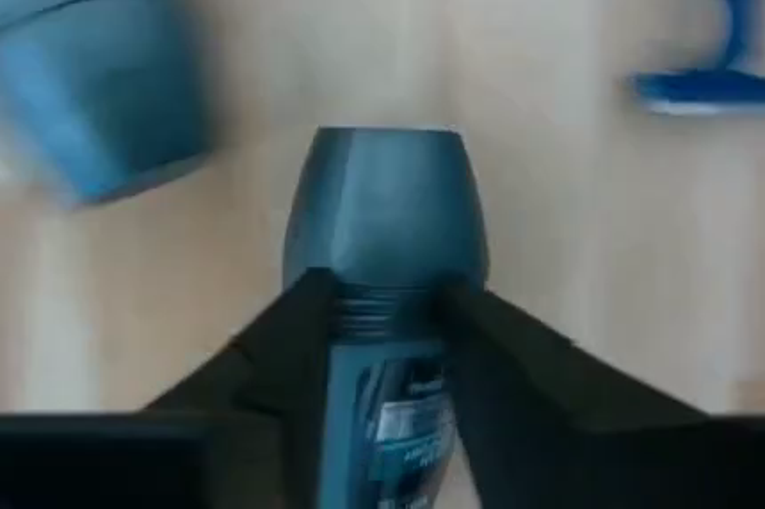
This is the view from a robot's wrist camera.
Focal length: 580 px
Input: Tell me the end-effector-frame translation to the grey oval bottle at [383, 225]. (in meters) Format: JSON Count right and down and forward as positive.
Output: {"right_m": -0.001, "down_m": -0.015, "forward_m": -0.002}
